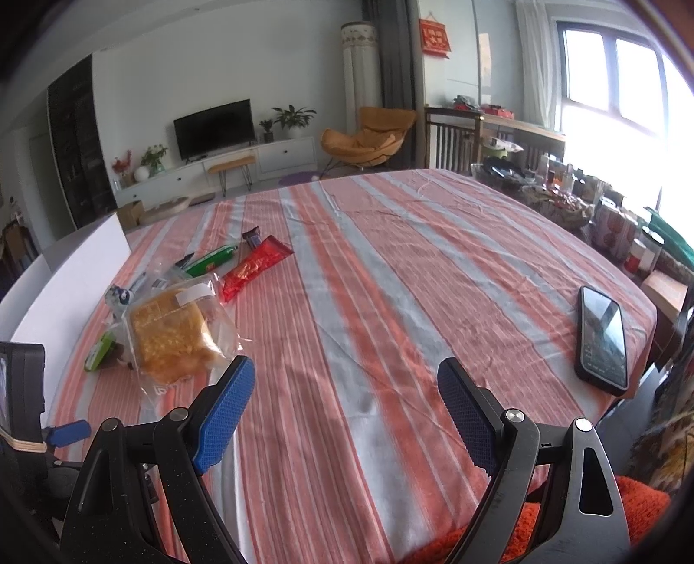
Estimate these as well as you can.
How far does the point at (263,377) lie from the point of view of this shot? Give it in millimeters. 203 mm
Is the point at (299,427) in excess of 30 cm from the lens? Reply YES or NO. NO
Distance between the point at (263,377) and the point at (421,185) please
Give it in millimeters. 544 mm
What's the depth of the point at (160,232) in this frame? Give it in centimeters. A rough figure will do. 50 cm
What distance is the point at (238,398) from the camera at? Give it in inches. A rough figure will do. 4 in
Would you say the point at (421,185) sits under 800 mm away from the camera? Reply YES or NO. YES
